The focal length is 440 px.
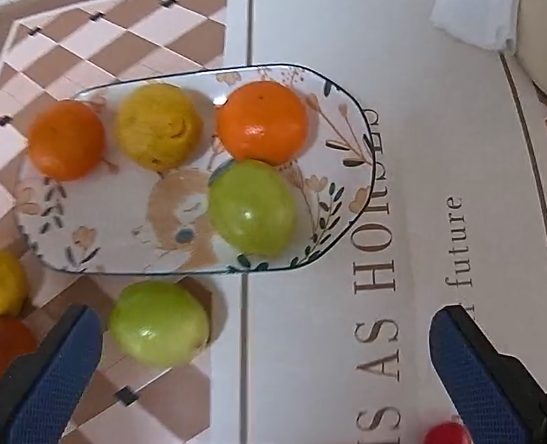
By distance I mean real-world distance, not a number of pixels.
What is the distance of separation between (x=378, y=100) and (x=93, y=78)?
0.26m

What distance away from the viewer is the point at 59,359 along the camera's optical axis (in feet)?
0.29

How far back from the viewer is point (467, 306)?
28.2 cm

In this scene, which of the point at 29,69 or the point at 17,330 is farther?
the point at 29,69

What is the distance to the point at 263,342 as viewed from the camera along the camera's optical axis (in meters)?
0.29

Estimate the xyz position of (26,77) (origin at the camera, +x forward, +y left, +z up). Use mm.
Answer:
(398, 260, 148)

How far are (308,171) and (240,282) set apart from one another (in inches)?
3.64

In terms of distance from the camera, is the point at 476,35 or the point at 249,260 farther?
the point at 476,35

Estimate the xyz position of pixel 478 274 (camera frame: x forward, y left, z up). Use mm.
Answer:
(288, -144, -39)

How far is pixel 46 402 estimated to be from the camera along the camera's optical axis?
3.23 inches

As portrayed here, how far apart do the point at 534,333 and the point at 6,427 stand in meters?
0.31

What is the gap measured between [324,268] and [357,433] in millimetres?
116

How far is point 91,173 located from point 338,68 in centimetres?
22.2

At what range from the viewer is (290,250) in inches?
11.33

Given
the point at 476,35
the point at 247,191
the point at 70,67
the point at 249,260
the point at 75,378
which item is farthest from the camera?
the point at 70,67

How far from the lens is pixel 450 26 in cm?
34.7

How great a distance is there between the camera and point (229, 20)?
384 millimetres

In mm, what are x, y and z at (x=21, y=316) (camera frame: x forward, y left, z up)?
(316, 204, -81)

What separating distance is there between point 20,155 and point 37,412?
0.36 metres

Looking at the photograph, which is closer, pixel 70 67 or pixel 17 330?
pixel 17 330

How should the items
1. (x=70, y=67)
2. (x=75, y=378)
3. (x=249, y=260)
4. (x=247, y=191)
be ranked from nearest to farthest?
(x=75, y=378) → (x=247, y=191) → (x=249, y=260) → (x=70, y=67)

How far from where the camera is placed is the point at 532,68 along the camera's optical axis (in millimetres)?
313

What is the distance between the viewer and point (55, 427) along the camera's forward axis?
84 mm
